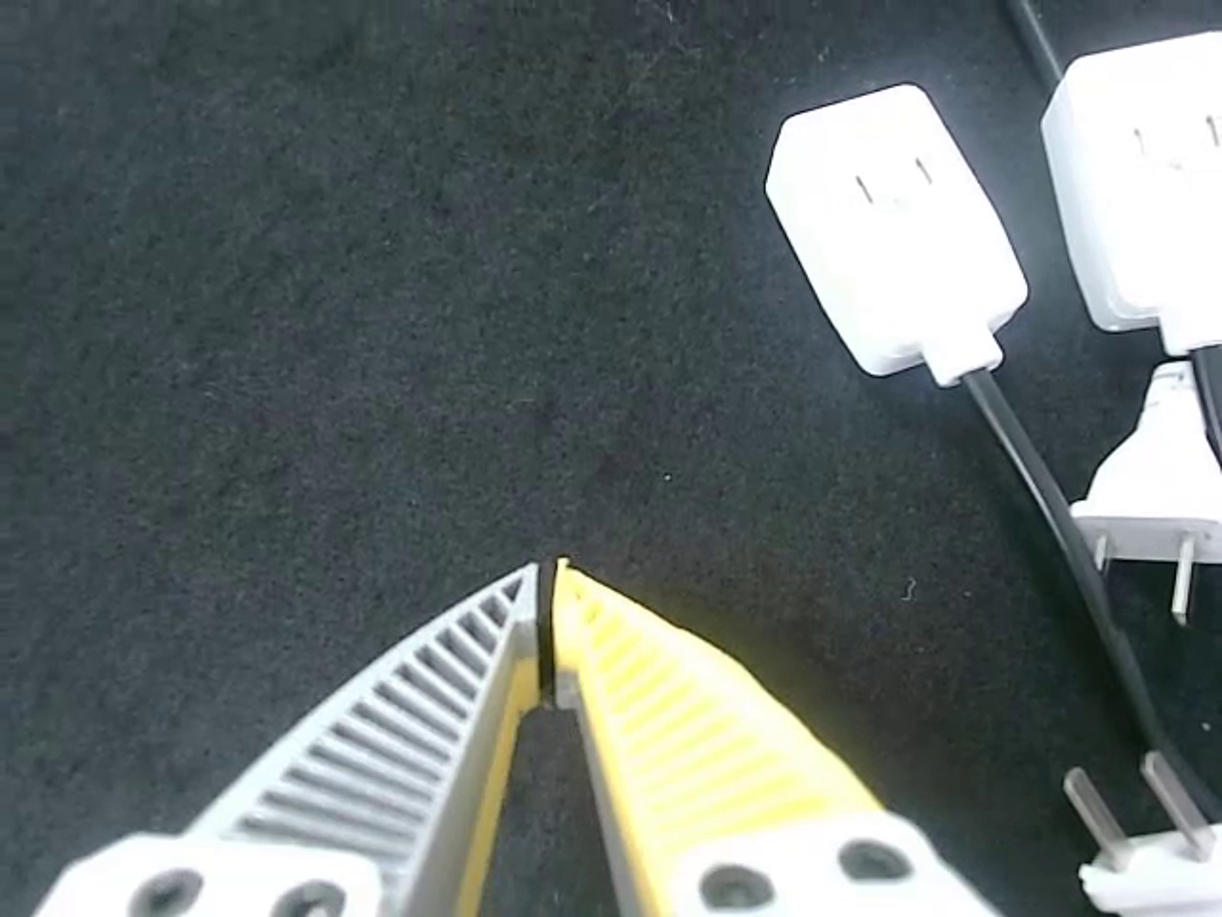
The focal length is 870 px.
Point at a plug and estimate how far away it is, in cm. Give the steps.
Location: (884, 211)
Edges: (831, 105), (965, 374)
Span in the image = √((965 - 831)² + (374 - 105)²) = 301 px
Real span ≈ 5.5 cm
Depth = focal length × real span / span in the image = 870 × 5.5 / 301 = 15.9 cm
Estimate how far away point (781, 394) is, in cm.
16.6
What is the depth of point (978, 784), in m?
0.146
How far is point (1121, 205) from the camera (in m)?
0.157
